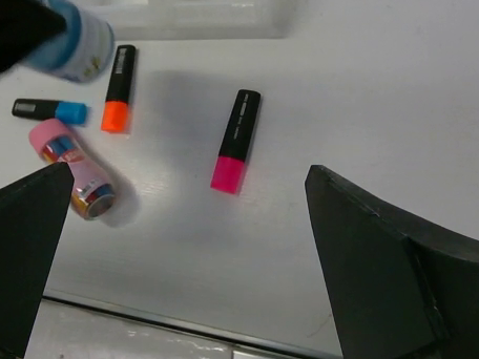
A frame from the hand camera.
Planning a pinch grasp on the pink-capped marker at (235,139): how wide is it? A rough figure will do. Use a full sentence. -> Edge to edge, the pink-capped marker at (235,139) spans 29 mm.
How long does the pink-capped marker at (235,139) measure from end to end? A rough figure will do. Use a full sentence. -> Judging from the image, the pink-capped marker at (235,139) is about 103 mm long.
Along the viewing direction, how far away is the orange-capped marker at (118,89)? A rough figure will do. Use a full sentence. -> The orange-capped marker at (118,89) lies at roughly 462 mm from the camera.
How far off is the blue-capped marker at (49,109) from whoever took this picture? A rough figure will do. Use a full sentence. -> Along the camera's viewing axis, the blue-capped marker at (49,109) is 484 mm out.
